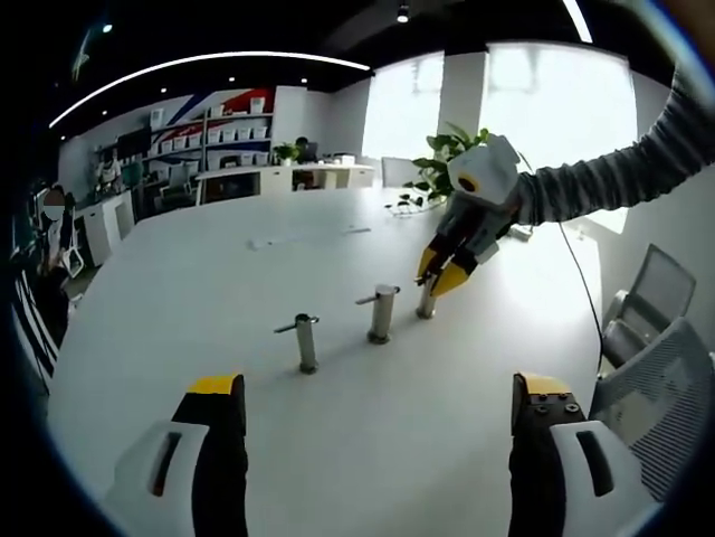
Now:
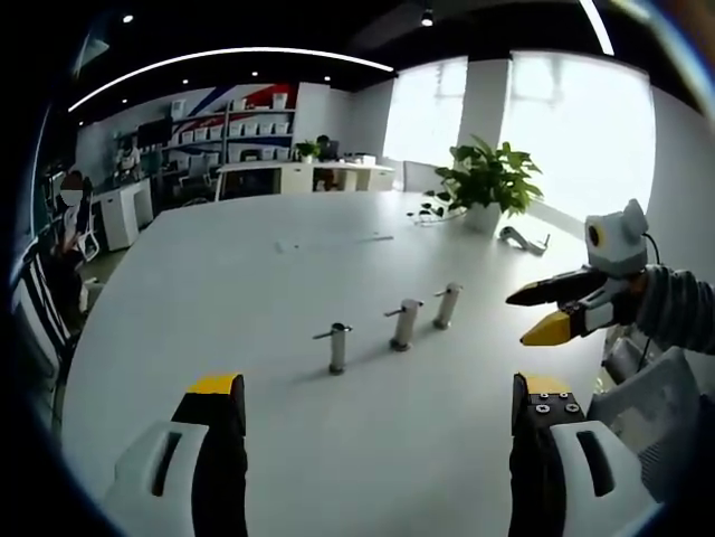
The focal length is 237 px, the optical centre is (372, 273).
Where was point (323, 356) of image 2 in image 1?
[293, 354]
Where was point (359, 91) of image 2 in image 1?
[336, 91]
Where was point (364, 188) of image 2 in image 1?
[344, 186]
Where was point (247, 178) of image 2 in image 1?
[227, 185]
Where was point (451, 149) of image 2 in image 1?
[428, 138]
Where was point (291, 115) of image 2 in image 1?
[268, 119]
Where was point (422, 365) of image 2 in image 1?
[404, 357]
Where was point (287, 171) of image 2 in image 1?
[266, 175]
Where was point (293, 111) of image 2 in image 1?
[270, 115]
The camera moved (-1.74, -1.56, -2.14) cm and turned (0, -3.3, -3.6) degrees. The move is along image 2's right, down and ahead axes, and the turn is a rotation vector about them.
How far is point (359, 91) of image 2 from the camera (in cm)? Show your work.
In image 1: (336, 91)
Lens distortion: too large to triangulate
Estimated depth ~ 442.5 cm
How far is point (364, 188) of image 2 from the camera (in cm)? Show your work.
In image 1: (344, 186)
Lens distortion: small
With the camera's turn undone = (344, 186) rotated by (0, 3.3, 3.6) degrees = (363, 185)
Shift in y = 185 - 188 = -3 px, too small to triangulate
Estimated depth ~ 338.0 cm
